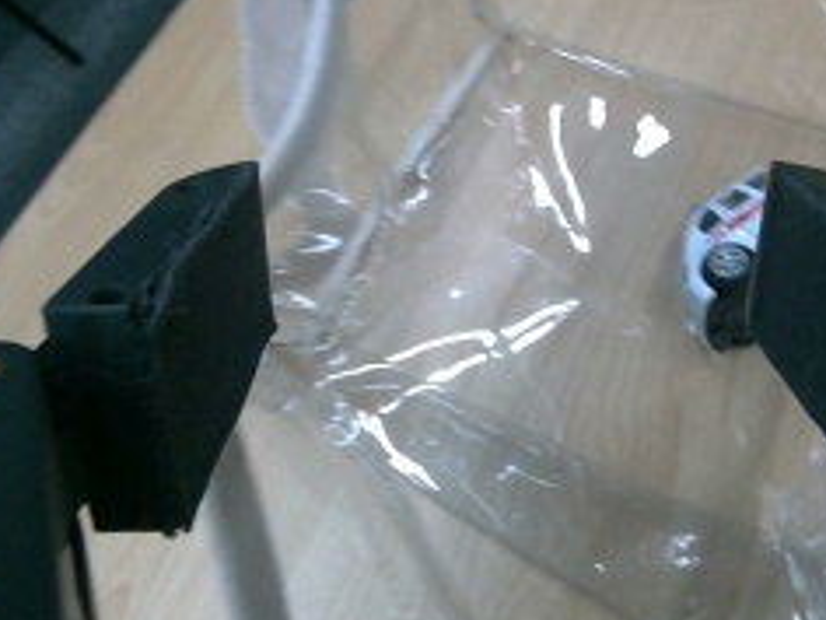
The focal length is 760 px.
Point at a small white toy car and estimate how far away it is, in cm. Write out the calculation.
Pixel: (722, 225)
Opposite edges: (712, 344), (727, 191)
Apparent size = sqrt((727 - 712)^2 + (344 - 191)^2) = 154 px
Actual size: about 5.3 cm
Distance = focal length * actual size / apparent size = 760 * 5.3 / 154 = 26.2 cm
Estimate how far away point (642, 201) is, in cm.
30.9
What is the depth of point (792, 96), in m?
0.31
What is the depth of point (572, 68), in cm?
34.4
